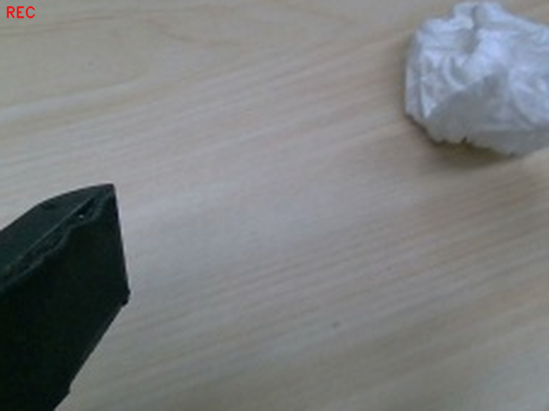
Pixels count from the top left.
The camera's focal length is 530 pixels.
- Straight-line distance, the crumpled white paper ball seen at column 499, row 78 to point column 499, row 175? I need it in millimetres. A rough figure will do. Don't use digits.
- Thirty millimetres
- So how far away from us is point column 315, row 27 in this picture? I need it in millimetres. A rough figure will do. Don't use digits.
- One hundred seventy-three millimetres
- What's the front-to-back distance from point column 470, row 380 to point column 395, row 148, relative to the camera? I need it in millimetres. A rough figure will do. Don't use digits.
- Thirty millimetres
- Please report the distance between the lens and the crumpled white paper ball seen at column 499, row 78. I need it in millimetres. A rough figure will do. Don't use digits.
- One hundred thirty-one millimetres
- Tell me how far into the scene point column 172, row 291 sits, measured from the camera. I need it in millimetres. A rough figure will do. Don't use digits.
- One hundred thirty-one millimetres
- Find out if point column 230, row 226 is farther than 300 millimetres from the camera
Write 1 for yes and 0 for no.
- 0
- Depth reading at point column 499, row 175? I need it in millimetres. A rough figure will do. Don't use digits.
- One hundred forty-seven millimetres
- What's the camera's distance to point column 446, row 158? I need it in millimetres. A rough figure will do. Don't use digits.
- One hundred fifty millimetres
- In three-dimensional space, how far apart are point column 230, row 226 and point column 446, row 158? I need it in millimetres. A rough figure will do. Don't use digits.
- Sixty-five millimetres
